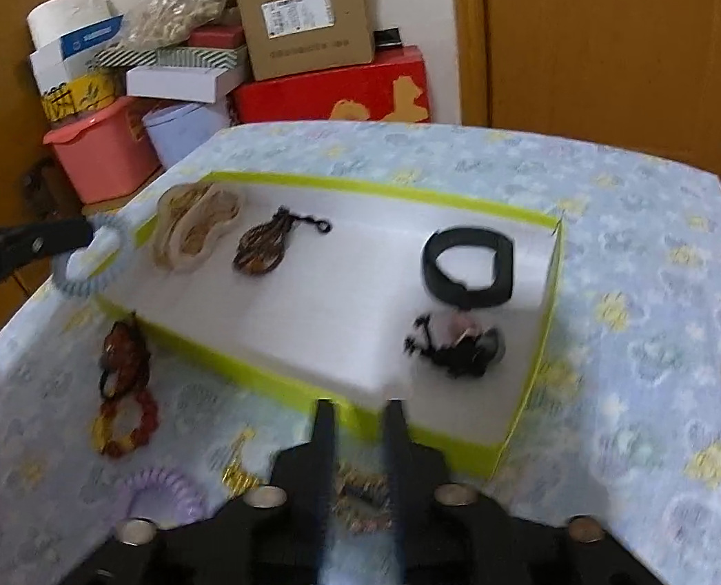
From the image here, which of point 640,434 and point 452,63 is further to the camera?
point 452,63

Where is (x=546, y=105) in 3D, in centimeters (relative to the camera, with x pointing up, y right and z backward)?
(45.0, 44.6, -87.8)

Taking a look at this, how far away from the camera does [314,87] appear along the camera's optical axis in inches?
30.59

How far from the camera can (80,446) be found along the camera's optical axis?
0.633 feet

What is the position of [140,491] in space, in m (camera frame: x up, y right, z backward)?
(-0.097, -0.108, -0.171)

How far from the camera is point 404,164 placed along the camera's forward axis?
14.17 inches

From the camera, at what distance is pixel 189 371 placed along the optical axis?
223 mm

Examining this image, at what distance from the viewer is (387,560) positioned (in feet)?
0.461

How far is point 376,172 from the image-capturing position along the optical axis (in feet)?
1.169

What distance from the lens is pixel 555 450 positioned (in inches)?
6.39

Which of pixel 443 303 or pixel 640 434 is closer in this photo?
pixel 640 434

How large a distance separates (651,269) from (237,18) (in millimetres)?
834

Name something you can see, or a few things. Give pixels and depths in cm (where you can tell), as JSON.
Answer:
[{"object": "purple spiral tie", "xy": [163, 499]}, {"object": "flowered cloth", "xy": [669, 396], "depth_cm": 16.7}, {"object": "gold chain", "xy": [236, 472]}, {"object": "red bead bracelet", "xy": [128, 424]}, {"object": "gold ornate clip", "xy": [359, 499], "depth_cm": 16.1}]

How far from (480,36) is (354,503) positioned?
0.961 meters

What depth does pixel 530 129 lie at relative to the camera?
0.929 metres

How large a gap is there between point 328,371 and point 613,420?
143 mm

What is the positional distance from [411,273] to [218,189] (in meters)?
0.160
